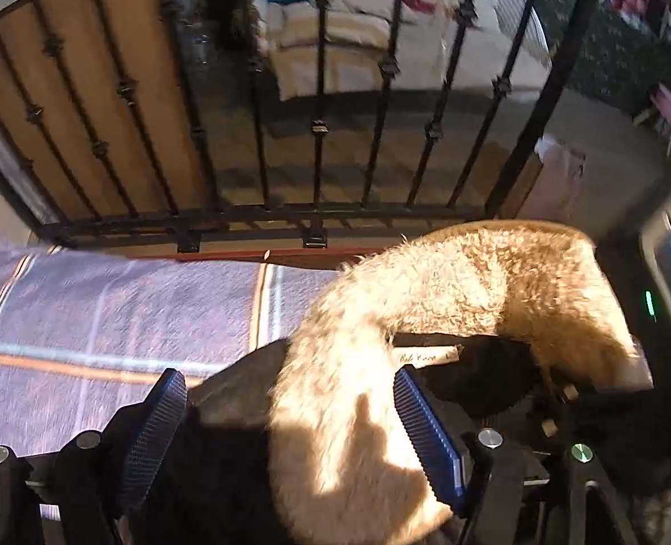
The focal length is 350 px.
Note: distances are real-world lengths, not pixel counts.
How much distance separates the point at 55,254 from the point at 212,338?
258mm

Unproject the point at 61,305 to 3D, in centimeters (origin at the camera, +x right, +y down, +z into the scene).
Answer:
(-26.0, 3.1, 25.4)

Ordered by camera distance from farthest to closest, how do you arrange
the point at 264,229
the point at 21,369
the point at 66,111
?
the point at 264,229 → the point at 66,111 → the point at 21,369

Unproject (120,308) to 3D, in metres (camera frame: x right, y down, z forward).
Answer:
(-0.187, 0.032, 0.261)

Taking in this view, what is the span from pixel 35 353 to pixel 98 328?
3.10 inches

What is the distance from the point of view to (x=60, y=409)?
0.676ft

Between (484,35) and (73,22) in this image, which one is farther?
(484,35)

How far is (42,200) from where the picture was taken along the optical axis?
2.241 ft

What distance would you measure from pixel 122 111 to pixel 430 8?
115.1 centimetres

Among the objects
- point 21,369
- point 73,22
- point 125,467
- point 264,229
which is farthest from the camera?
point 264,229

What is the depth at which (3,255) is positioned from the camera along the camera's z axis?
0.961 ft

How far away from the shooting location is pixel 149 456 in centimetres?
7.0

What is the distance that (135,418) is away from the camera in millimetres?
74

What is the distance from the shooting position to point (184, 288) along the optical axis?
285 millimetres

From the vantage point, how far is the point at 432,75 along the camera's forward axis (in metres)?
0.949

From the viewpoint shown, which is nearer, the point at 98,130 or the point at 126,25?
the point at 126,25

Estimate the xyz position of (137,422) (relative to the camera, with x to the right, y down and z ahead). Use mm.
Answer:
(-49, 39, 72)

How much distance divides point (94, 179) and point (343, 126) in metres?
0.834

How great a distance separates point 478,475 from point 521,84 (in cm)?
131.2

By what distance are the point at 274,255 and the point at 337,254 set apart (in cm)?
16.9

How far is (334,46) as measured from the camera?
838mm

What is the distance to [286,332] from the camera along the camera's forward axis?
0.884 ft

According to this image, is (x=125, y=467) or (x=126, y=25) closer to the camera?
(x=125, y=467)
